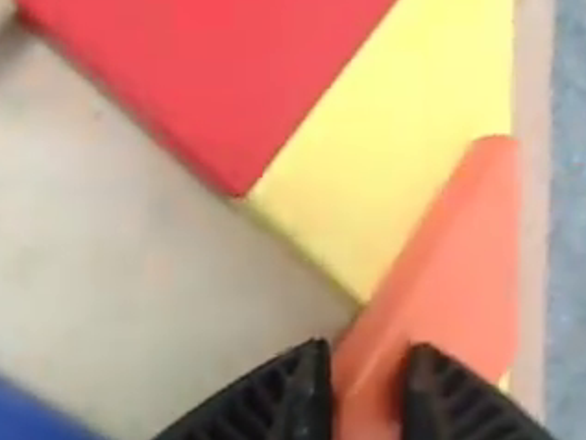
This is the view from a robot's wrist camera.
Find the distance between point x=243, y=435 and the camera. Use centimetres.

10.6

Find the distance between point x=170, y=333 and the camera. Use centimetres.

11.7

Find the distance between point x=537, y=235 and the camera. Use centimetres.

14.6

